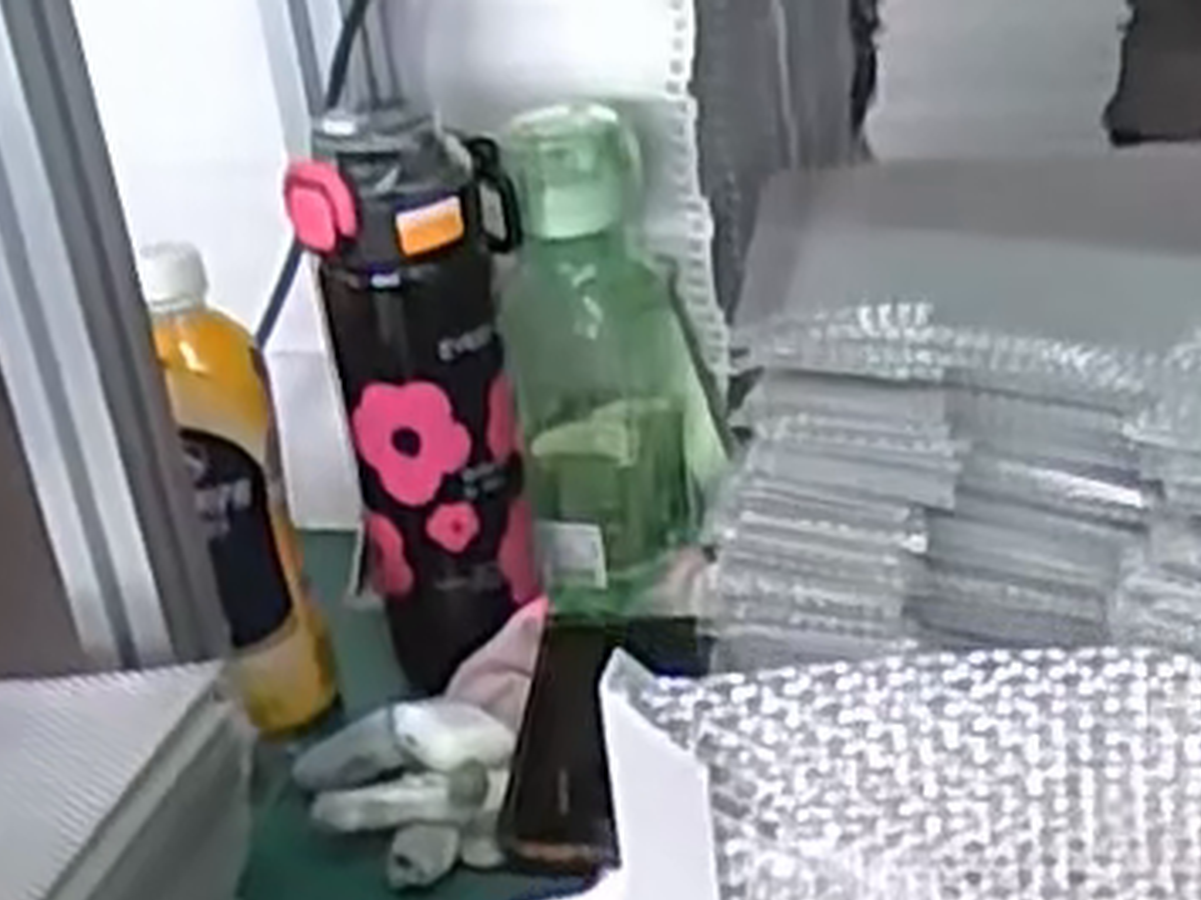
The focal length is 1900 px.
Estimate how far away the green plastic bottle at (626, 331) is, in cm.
88.1
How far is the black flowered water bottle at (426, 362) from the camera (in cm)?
83.1
